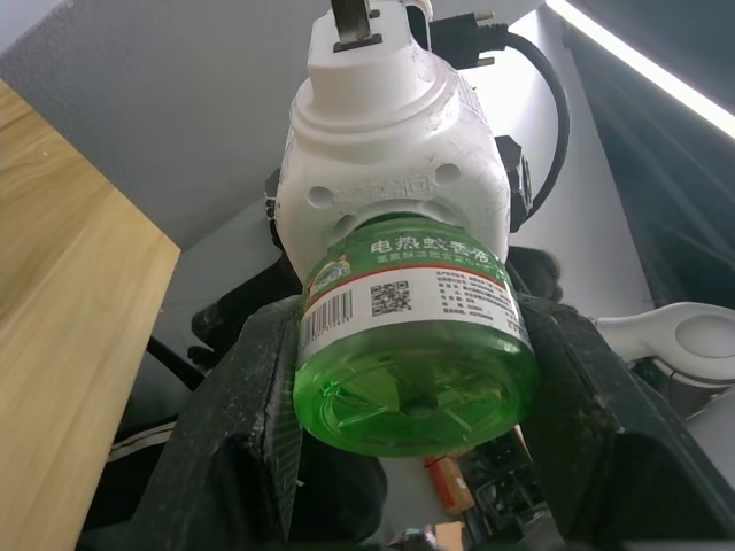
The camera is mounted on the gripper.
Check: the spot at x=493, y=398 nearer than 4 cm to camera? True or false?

false

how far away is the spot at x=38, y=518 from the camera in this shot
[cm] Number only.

25.4

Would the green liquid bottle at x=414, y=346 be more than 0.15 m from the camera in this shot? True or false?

false

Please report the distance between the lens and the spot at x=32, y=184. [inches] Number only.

15.3

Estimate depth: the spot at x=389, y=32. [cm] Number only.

9.3

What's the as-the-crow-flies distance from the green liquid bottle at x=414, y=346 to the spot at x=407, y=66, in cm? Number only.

5.4

